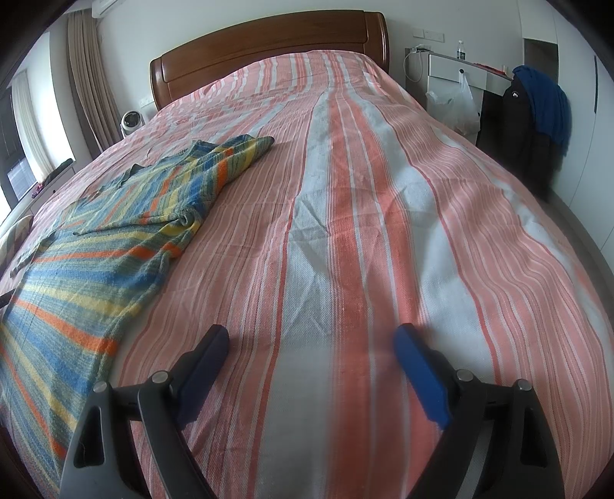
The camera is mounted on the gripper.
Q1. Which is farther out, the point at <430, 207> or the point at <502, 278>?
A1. The point at <430, 207>.

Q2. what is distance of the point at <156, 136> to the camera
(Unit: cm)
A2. Approx. 54.7cm.

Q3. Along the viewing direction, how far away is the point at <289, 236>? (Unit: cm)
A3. Approx. 13.2cm.

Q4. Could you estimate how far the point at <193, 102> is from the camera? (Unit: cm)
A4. Approx. 113.2cm.

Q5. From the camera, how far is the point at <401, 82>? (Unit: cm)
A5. Approx. 118.8cm.

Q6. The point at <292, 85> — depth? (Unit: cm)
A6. Approx. 90.4cm.

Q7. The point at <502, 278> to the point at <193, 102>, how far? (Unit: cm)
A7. Approx. 170.2cm.

